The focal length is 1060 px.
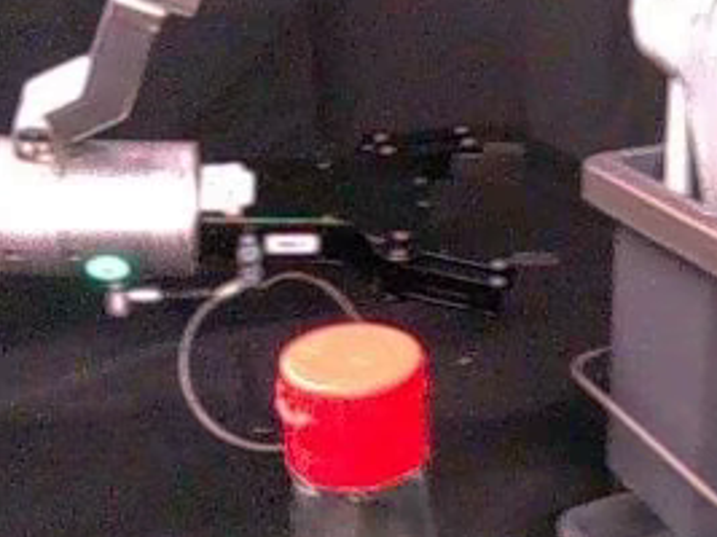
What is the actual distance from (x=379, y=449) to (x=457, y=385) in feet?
1.081

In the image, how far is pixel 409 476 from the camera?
212mm

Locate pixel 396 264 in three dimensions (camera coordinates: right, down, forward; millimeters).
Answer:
(16, -2, 430)

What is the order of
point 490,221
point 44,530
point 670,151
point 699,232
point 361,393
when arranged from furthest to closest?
1. point 490,221
2. point 44,530
3. point 670,151
4. point 699,232
5. point 361,393

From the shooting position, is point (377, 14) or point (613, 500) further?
point (377, 14)

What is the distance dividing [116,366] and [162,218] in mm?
160

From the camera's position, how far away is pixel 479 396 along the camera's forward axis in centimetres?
52.2

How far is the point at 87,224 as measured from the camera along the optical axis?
41.7 cm

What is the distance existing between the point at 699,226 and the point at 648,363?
0.227 feet

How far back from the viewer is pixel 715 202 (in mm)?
315

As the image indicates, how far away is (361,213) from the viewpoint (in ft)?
1.454

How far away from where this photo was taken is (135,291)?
474 mm

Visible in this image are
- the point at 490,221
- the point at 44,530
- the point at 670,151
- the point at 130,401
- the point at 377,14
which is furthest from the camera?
the point at 377,14

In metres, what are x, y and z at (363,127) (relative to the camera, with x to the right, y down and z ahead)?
(0.006, -0.121, 0.908)

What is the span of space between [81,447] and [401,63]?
49.3cm

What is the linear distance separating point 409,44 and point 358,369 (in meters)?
0.707

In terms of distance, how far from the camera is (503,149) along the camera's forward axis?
0.493 meters

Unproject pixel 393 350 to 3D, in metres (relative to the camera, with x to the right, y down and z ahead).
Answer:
(0.007, 0.016, 0.212)

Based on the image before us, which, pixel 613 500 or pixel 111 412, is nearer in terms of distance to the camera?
pixel 613 500

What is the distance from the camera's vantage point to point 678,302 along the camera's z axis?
325 mm

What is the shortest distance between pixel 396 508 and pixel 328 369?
0.032m

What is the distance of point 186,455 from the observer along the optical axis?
48.5 centimetres

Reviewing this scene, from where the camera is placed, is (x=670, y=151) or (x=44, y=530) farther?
(x=44, y=530)
